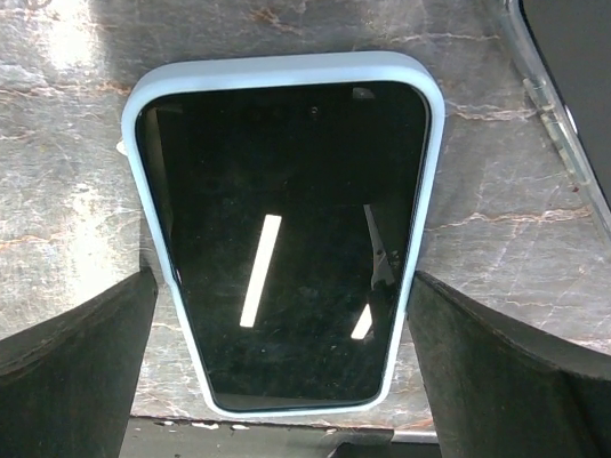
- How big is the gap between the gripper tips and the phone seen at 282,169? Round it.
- 5 cm
